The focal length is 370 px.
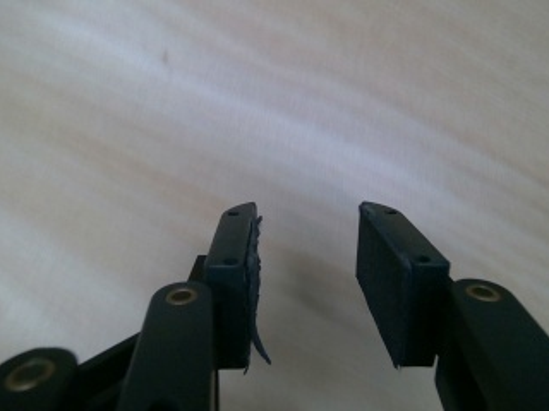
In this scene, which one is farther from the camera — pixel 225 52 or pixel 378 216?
pixel 225 52

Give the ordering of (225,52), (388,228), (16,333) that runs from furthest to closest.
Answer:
(225,52)
(16,333)
(388,228)

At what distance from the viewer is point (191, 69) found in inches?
5.39

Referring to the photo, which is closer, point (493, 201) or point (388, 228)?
point (388, 228)

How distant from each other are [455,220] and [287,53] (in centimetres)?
9.1

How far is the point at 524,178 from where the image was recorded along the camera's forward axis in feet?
0.483

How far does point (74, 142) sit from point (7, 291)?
0.174ft

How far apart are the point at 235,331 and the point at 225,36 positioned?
0.113 metres

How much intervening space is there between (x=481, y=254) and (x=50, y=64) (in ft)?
0.563

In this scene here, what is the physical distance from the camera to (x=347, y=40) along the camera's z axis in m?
0.148

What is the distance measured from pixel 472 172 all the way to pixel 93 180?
141 mm

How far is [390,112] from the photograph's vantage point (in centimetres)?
14.6

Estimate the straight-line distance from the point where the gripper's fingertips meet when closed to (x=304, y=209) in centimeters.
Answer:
2.4

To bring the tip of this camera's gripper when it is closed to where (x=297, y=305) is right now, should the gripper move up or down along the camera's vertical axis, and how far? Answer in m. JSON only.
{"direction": "down", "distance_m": 0.028}

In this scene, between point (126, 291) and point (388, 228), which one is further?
point (126, 291)

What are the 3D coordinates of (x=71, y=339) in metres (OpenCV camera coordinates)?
(-0.065, 0.043, 0.119)

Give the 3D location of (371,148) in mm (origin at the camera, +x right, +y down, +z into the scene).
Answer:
(37, -22, 143)

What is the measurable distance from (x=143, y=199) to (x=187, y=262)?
0.027 m

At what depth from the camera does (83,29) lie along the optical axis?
0.134 meters

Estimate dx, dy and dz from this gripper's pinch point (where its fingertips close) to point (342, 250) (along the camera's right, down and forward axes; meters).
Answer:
(0.015, 0.010, 0.023)

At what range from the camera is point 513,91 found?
0.153 metres

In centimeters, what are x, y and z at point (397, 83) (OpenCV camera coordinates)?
(4.9, -4.9, 14.8)

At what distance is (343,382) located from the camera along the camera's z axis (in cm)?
12.7

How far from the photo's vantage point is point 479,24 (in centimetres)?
15.7

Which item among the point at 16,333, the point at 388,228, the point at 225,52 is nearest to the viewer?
the point at 388,228

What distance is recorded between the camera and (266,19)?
14.6 centimetres

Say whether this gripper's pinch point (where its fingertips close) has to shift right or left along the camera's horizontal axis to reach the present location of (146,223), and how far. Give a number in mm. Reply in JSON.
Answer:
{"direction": "left", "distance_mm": 54}
